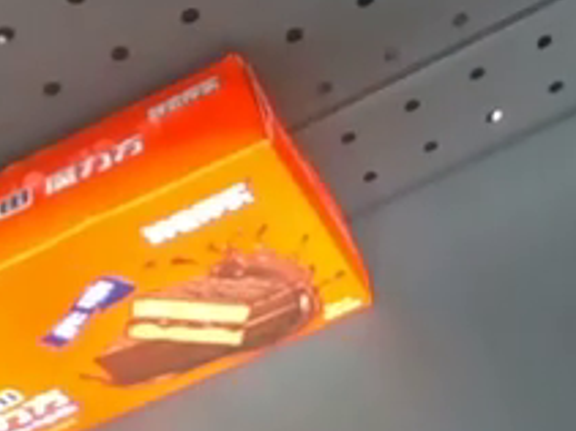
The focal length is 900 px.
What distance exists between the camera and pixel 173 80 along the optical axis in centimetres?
27.8

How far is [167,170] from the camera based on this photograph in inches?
9.84

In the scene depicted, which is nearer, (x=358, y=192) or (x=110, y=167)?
(x=110, y=167)

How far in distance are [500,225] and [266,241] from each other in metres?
0.092

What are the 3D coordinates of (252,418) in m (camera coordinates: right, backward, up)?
(-0.012, -0.308, -0.068)

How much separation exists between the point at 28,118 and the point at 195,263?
69mm

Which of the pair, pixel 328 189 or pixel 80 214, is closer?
pixel 80 214

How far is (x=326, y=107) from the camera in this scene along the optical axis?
0.994ft

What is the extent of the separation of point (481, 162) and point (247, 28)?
113 millimetres

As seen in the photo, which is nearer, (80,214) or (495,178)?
(80,214)

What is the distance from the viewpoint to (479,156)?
337mm

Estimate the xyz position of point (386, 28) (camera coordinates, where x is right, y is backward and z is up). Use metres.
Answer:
(0.031, -0.286, 0.060)

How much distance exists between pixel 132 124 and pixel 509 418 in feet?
0.474

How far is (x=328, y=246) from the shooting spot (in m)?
0.285

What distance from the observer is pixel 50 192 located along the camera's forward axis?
0.260m

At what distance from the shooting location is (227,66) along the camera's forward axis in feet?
0.873

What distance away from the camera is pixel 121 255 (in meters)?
0.264

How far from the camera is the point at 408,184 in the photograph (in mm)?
337

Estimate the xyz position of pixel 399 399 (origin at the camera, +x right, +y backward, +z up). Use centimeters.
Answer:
(3.6, -29.4, -5.9)

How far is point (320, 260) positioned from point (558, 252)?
3.19 inches

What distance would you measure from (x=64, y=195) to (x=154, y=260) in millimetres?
34
